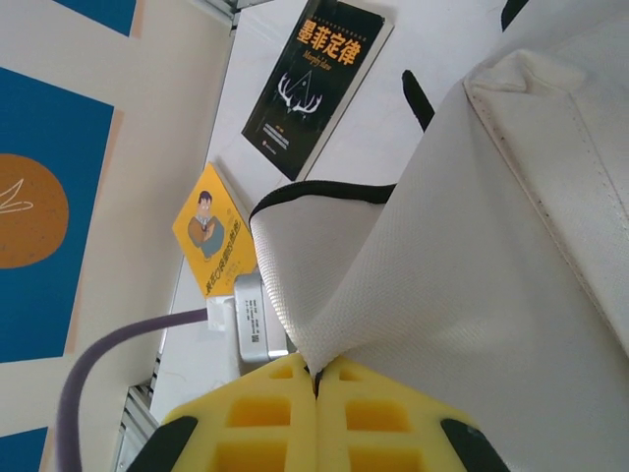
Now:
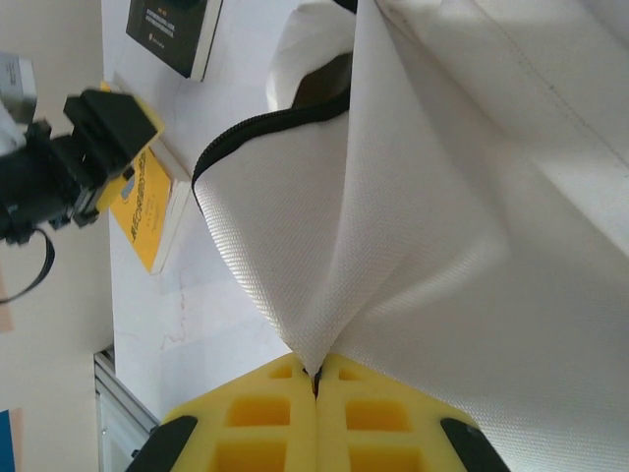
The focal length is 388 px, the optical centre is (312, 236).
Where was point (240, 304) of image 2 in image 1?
hidden
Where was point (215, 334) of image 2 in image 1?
hidden
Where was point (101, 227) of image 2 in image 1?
[166, 273]
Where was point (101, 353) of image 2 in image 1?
[135, 387]
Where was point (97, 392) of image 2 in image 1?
[123, 425]
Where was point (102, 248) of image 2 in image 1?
[162, 291]
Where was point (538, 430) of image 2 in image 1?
out of view
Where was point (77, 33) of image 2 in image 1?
[190, 119]
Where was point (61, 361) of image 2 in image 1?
[102, 388]
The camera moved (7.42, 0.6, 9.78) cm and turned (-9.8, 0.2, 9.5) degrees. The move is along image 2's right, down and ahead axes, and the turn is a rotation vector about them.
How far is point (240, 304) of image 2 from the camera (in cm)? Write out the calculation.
In image 1: hidden, so can't triangulate
Depth by eye ≈ 37.6 cm
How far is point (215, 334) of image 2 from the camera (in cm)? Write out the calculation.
In image 1: hidden, so can't triangulate
Depth by eye ≈ 41.2 cm
